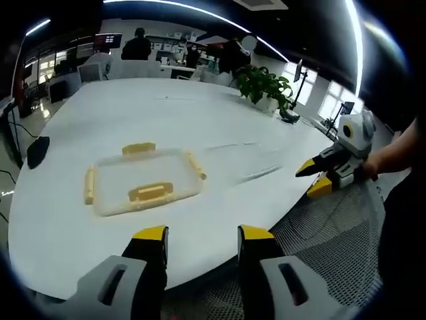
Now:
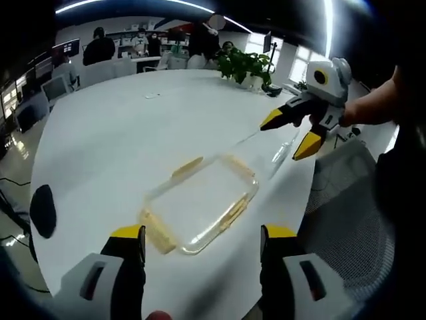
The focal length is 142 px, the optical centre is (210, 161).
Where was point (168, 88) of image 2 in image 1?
[180, 94]
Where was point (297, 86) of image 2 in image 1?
[324, 122]
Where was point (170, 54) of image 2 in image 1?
[204, 68]
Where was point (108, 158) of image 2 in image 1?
[96, 132]
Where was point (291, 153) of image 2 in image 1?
[276, 173]
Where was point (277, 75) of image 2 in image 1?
[307, 108]
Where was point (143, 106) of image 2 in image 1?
[147, 103]
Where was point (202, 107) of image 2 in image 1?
[198, 114]
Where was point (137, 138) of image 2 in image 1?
[124, 124]
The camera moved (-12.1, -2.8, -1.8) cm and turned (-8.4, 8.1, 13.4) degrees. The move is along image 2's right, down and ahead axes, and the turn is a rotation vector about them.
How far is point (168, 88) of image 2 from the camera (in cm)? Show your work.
In image 1: (180, 94)
Lens distortion: too large to triangulate
Estimated depth: about 56.1 cm
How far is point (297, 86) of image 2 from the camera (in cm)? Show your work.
In image 1: (324, 122)
Lens distortion: too large to triangulate
Estimated depth: about 353.7 cm
